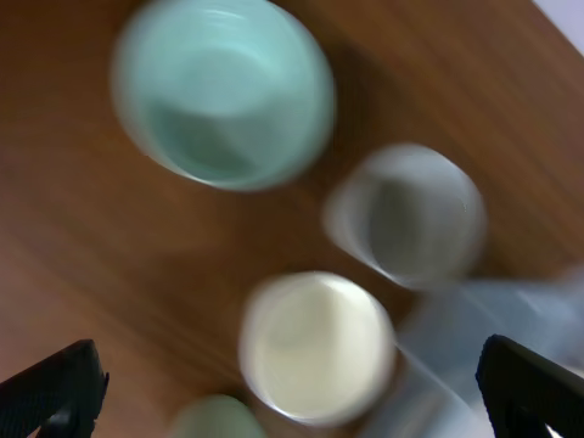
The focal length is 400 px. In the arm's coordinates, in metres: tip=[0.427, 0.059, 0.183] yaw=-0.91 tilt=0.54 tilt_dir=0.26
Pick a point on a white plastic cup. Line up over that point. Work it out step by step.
White plastic cup: at (404, 211)
Going straight down, the gripper lands at: (232, 277)
Offset right in the image ~ 0.132 m
Offset up in the image ~ 0.051 m
Image right, in the arm's axes = (cos(yaw), sin(yaw)) = (cos(-0.91), sin(-0.91)) = (0.614, -0.790)
Image up, in the arm's axes = (-sin(yaw), cos(yaw)) = (0.790, 0.614)
Move = offset right * image right + offset up * image up = 0.132 * (0.614, -0.790) + 0.051 * (0.790, 0.614) = (0.121, -0.073) m
New position = tip + move = (0.427, 0.059) + (0.121, -0.073) = (0.548, -0.014) m
Distance to move = sqrt(0.121**2 + (-0.073)**2) = 0.141 m
Already lined up (within 0.02 m)? 0.141 >= 0.02, so no
